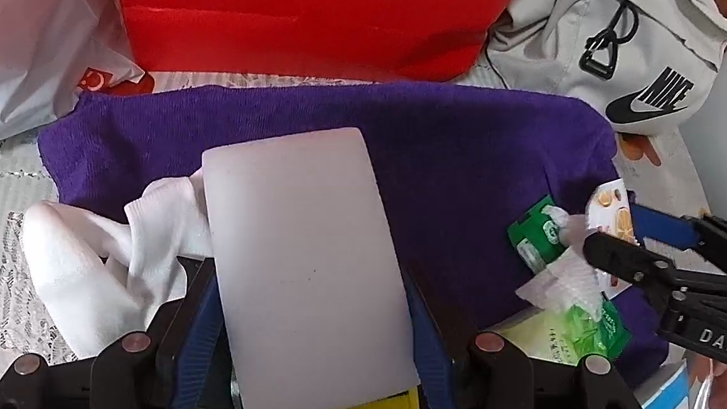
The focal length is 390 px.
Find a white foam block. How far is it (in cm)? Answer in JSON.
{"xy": [311, 287], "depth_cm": 9.9}
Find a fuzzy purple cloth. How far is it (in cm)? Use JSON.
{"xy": [461, 159], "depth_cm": 23.2}
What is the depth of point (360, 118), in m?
0.210
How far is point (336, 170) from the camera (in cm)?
11.6
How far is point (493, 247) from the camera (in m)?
0.207
